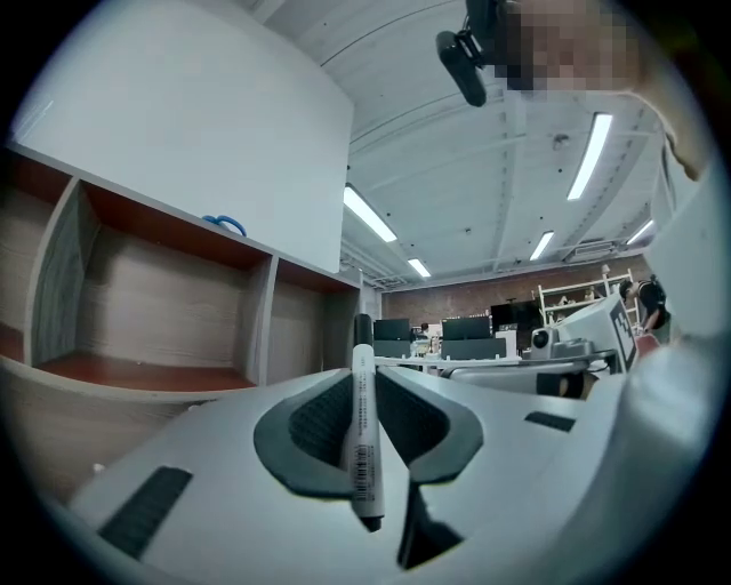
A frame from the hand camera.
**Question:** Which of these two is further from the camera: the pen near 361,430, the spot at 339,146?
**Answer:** The spot at 339,146.

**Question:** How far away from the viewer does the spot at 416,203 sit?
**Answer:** 225.5 centimeters.

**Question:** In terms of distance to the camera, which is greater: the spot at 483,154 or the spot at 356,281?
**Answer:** The spot at 483,154.

